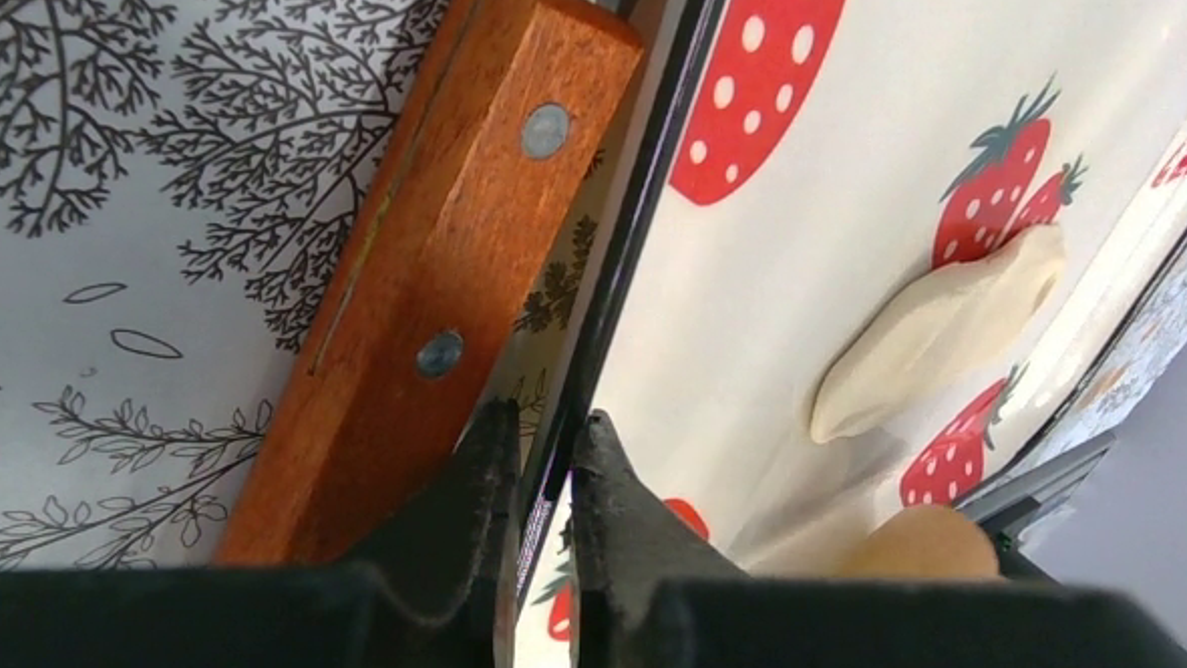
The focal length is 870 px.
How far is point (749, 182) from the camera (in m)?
0.152
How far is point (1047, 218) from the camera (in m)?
0.271
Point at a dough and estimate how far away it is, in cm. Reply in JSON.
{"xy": [948, 324], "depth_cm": 25.1}
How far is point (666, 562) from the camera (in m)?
0.081
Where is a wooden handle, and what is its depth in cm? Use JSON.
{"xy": [463, 208], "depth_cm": 10.0}
